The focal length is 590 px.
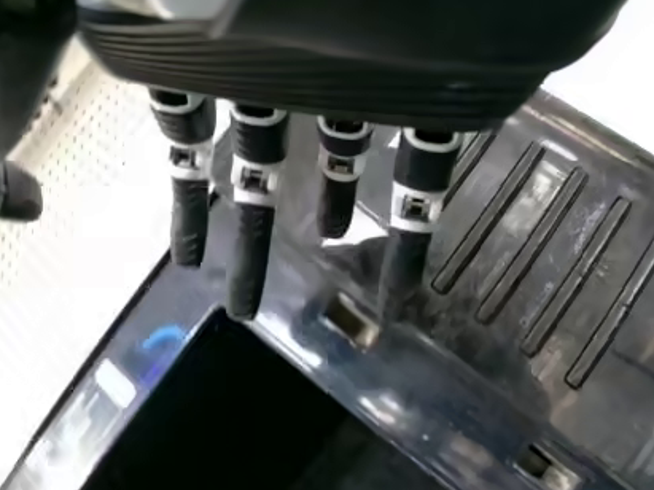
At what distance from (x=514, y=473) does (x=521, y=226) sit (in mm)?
111

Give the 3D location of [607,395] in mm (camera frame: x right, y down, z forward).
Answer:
(117, 62, 227)

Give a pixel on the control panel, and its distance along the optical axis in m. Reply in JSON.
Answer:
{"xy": [603, 280], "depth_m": 0.243}

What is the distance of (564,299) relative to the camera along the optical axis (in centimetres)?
24.7

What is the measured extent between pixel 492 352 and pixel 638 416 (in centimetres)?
6.8

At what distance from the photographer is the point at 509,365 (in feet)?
0.808

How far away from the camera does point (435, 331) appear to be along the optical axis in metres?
0.261

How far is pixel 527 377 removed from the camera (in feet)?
0.793

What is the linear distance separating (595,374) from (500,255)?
2.65 inches

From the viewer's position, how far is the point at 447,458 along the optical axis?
25.1cm

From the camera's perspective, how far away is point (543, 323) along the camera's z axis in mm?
247

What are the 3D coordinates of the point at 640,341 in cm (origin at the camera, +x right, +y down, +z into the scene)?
(13.3, 4.0, 23.0)

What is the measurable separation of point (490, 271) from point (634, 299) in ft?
0.212

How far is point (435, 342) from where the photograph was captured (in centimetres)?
26.1

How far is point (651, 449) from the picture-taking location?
21.4 cm
